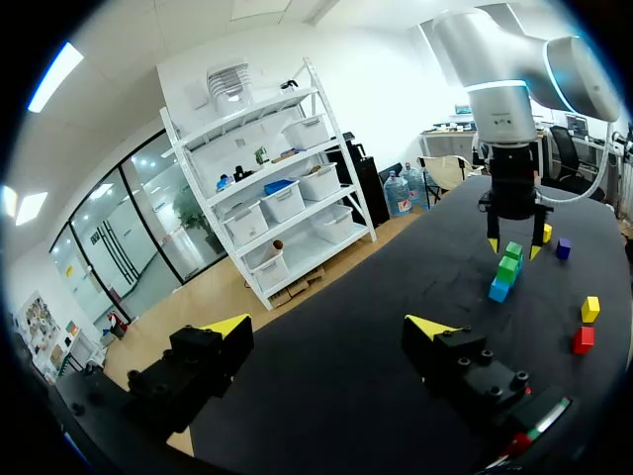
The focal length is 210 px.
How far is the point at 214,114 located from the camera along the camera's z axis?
1.26 m

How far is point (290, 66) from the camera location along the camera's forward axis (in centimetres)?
143.7

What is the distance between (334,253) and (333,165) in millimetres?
716

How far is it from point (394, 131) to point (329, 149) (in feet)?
3.39

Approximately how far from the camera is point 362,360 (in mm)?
277

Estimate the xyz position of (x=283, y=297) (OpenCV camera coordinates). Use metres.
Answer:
(-0.339, 0.440, 1.587)

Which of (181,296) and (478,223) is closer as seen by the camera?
(478,223)

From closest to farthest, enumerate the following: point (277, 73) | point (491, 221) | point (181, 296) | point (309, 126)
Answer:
1. point (491, 221)
2. point (309, 126)
3. point (277, 73)
4. point (181, 296)

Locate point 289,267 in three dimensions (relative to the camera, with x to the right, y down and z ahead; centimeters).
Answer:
(-30.6, 21.4, 170.3)

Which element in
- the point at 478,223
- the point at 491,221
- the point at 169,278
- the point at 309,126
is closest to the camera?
the point at 491,221

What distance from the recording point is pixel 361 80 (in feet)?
5.91

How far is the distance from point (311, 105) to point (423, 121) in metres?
1.61

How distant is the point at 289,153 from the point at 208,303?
1726 millimetres

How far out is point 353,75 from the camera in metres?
1.75

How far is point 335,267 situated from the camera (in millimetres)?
1729

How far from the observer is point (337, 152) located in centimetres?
181.2

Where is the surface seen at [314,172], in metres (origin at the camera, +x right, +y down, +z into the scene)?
(-0.096, -0.547, 1.585)

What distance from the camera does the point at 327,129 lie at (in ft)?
5.51

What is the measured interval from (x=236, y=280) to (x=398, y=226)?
178.3 centimetres

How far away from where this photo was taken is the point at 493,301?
25.4 cm

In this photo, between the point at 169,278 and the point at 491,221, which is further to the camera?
the point at 169,278

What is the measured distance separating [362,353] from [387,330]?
57mm
